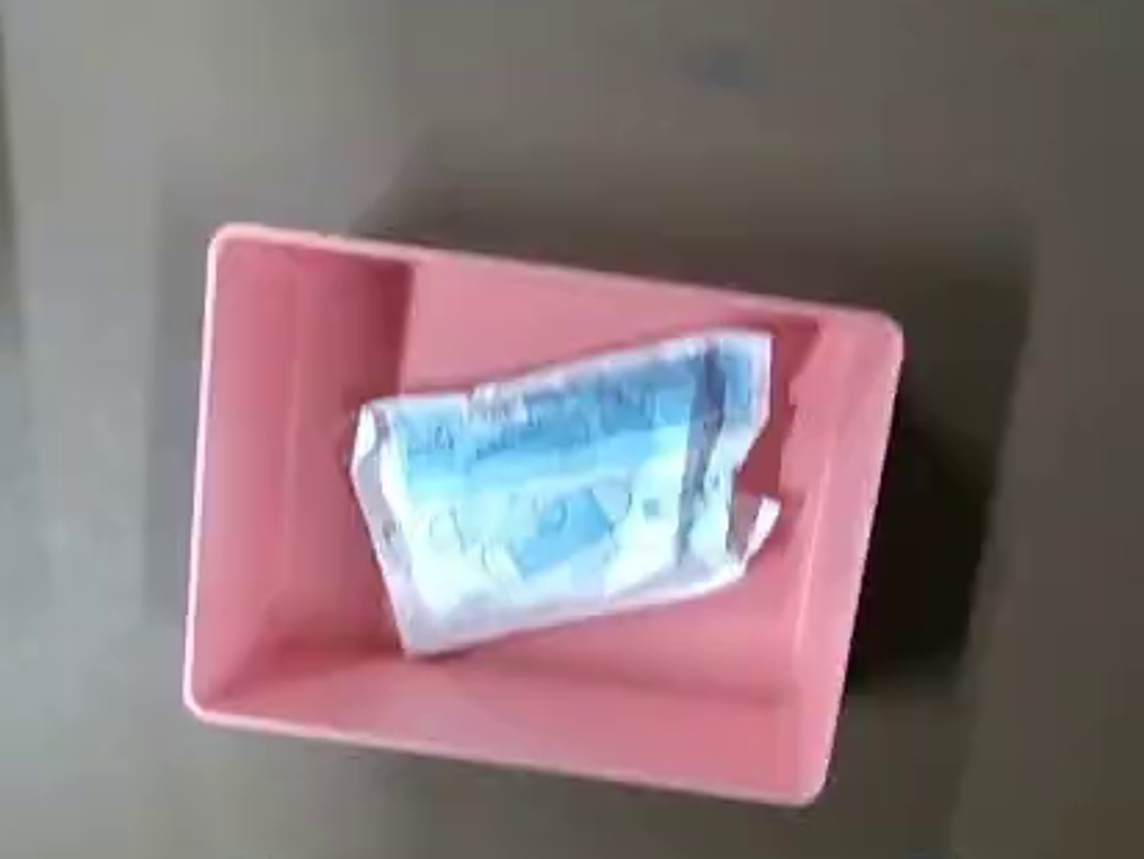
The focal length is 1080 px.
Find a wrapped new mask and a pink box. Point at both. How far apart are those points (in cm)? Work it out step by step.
Wrapped new mask: at (560, 489), depth ≈ 57.8 cm
Pink box: at (508, 727), depth ≈ 55.9 cm
Gap across the image ≈ 12.7 cm
Depth gap = 57.8 - 55.9 = 1.9 cm
Straight-line distance = √(gap across the image² + depth gap²) = √(12.7² + 1.9²) = 12.8 cm
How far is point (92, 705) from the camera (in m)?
0.64
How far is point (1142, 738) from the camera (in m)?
0.63
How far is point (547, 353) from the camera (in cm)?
59.6
